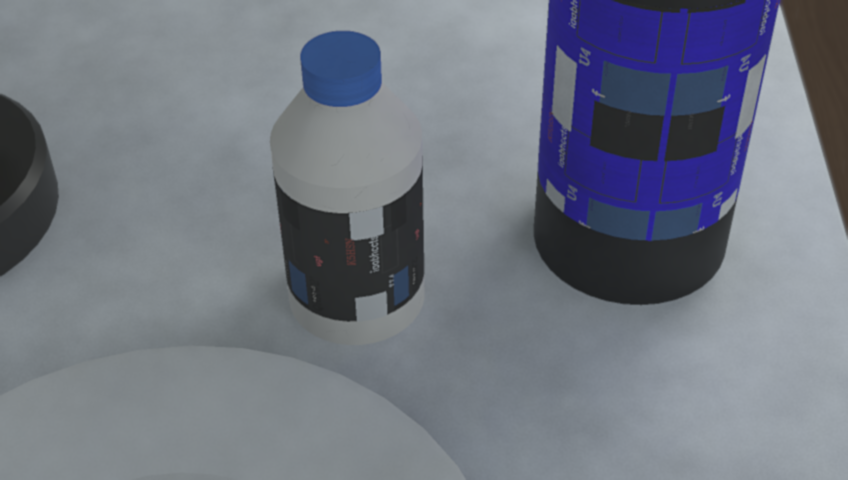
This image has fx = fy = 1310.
### Compared with pixel x=161, y=188, is the bottle at x=349, y=195 farther from the camera? Write 1 for yes and 0 for no.
0

### Compared with pixel x=555, y=68, is pixel x=431, y=202 closer to the camera? Write 1 for yes and 0 for no.
0

### What's the distance to pixel x=326, y=228 from the camera position? Use cm. Number only.
51.0

### distance from pixel x=555, y=68 to the bottle at x=349, y=195? Use cm. Number only.
9.7

### Give me the depth of pixel x=771, y=13. Use cm. Number only.
48.6

### At what distance from the camera does pixel x=795, y=11 appear? Use cm. Number only.
216.9

